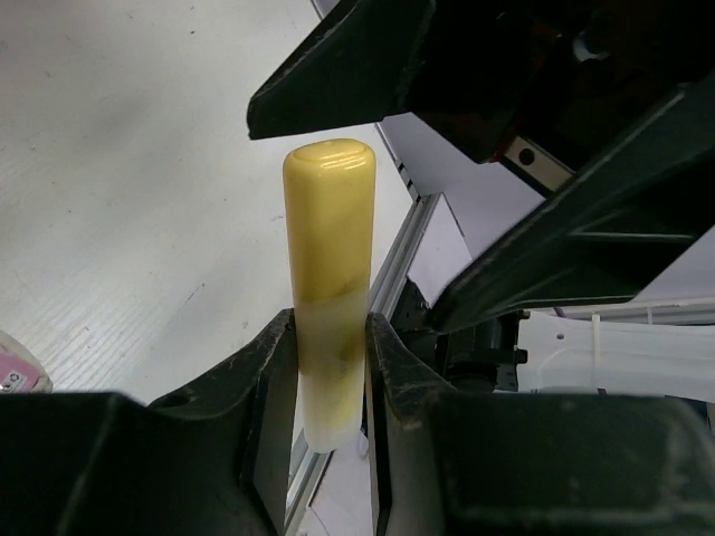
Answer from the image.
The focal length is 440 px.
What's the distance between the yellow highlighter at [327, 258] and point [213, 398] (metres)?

Around 0.050 metres.

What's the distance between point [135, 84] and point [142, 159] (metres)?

Around 0.053 metres.

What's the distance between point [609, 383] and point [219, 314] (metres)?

Around 0.334 metres.

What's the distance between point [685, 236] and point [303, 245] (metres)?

Around 0.102 metres.

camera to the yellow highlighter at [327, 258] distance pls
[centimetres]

The yellow highlighter at [327, 258] sits about 11.5 centimetres away.

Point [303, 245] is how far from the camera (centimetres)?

About 11.3 centimetres from the camera.

